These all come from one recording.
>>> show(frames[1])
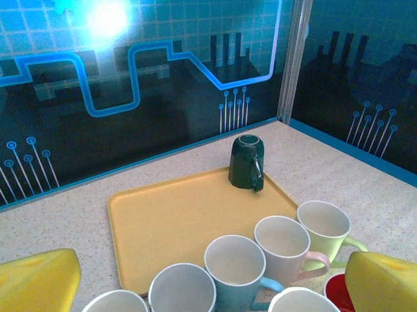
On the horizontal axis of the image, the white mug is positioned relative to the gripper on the right.
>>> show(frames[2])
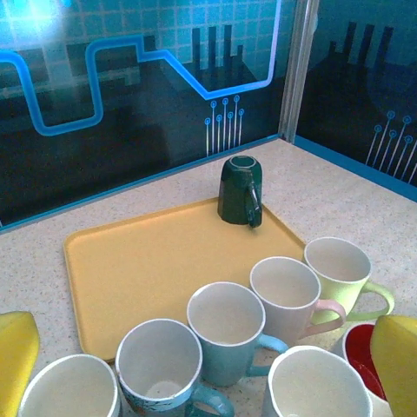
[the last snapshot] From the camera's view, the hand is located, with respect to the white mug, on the left.
